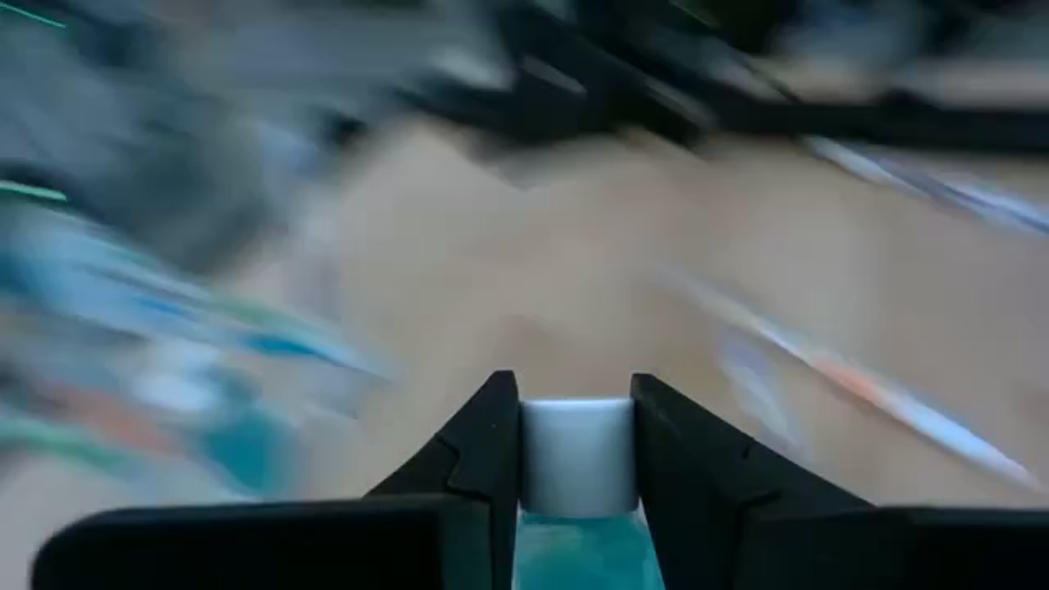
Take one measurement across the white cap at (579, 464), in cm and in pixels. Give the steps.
Real size ≈ 2.0 cm
Endpoints: (579, 400), (579, 517)
Size in pixels = 517 - 400 = 117 px
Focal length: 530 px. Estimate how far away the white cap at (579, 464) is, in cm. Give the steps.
Distance from the camera = focal length · real size / size in pixels = 530 · 2.0 / 117 = 9.1 cm
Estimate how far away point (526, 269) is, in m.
0.44
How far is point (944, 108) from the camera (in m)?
0.48
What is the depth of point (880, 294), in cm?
36.4
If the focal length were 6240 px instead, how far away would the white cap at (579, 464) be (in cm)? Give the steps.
Distance from the camera = focal length · real size / size in pixels = 6240 · 2.0 / 117 = 106.7 cm
